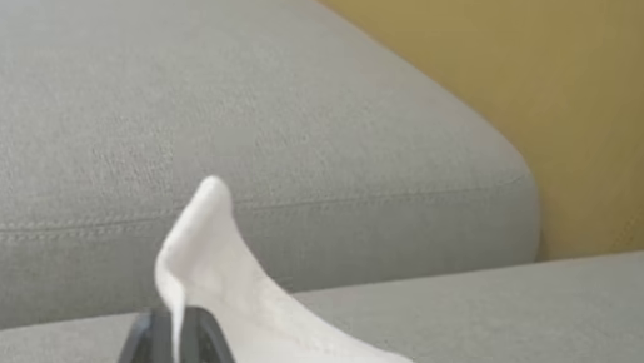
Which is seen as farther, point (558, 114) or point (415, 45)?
point (415, 45)

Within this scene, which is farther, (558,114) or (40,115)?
(558,114)

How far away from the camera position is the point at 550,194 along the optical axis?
26.13 inches

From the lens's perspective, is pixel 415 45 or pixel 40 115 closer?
pixel 40 115

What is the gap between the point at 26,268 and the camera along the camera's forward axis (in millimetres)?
364

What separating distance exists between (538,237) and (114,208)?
40.7cm

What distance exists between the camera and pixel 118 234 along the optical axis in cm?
39.5

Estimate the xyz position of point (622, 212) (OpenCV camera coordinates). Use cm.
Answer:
(26.3, 3.1, 62.0)

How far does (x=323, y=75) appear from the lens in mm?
604

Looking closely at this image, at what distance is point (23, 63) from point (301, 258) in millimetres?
293

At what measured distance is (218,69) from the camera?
0.56 m

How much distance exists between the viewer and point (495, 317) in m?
0.33

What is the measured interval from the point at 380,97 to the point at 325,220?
0.558ft

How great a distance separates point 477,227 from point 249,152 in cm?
21.1

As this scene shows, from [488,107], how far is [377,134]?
22.2 centimetres

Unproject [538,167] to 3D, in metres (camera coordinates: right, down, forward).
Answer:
(0.206, -0.011, 0.671)

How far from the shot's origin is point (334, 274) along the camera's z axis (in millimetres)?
484

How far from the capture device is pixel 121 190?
1.338ft

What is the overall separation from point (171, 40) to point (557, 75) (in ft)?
1.20

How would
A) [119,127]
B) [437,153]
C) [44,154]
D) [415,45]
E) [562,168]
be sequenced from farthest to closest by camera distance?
[415,45]
[562,168]
[437,153]
[119,127]
[44,154]

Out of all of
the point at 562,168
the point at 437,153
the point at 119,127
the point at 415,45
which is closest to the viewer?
the point at 119,127

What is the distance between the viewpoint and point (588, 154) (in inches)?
24.89

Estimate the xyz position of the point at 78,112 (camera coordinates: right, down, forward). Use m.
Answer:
(-0.185, -0.056, 0.453)
